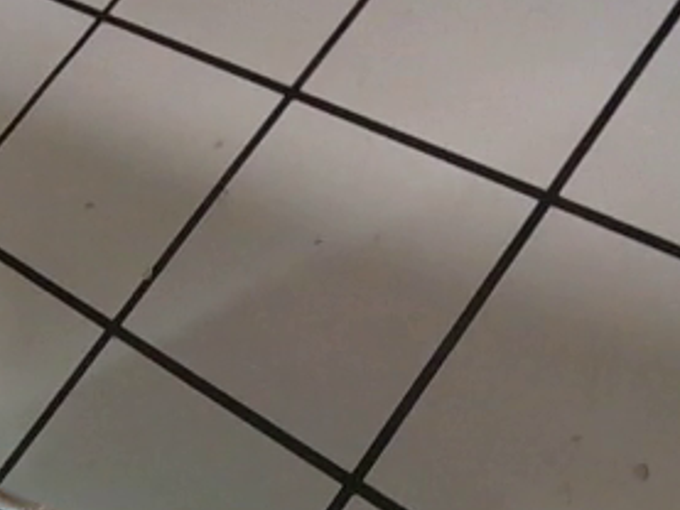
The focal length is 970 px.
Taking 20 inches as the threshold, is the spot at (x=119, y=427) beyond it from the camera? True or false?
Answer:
false
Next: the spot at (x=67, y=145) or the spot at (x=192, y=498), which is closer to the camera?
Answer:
spot at (x=192, y=498)
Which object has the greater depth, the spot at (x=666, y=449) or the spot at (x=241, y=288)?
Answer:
spot at (x=241, y=288)
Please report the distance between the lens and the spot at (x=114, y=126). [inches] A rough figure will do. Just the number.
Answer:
14
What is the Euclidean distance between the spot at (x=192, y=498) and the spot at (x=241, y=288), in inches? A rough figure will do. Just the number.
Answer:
3
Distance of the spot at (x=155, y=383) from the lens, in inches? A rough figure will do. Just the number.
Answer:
12
